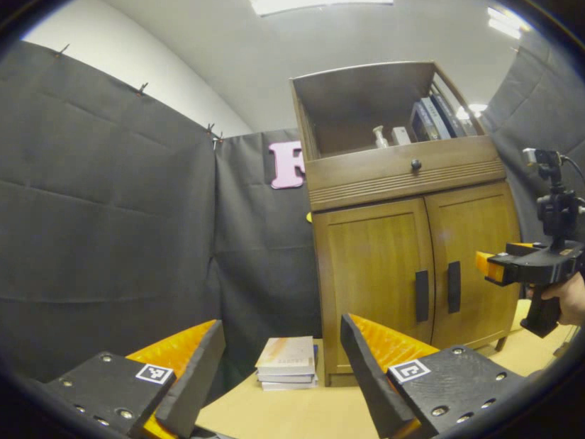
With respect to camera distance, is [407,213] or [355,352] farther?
[407,213]

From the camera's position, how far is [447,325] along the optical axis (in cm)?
37.3

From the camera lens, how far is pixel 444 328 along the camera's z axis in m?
0.374

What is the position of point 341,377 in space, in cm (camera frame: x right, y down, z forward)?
(13.8, 47.5, 45.1)

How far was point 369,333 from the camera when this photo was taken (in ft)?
0.327

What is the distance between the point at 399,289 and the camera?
448 mm

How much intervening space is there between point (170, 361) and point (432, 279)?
0.499 meters

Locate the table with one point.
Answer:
(287, 420)

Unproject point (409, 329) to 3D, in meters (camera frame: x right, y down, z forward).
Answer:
(0.275, 0.290, 0.418)

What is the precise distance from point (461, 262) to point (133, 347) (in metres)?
1.019

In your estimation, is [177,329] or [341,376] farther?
[177,329]

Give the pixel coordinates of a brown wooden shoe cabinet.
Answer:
(393,179)

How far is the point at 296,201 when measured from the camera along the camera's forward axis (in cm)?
104.5

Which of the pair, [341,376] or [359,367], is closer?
[359,367]

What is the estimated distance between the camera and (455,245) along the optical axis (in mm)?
393

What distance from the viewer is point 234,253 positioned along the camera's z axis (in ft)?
3.444

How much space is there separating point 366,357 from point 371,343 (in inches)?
0.50

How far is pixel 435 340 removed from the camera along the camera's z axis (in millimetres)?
379

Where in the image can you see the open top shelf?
[428, 118]

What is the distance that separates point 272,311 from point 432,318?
76.5cm
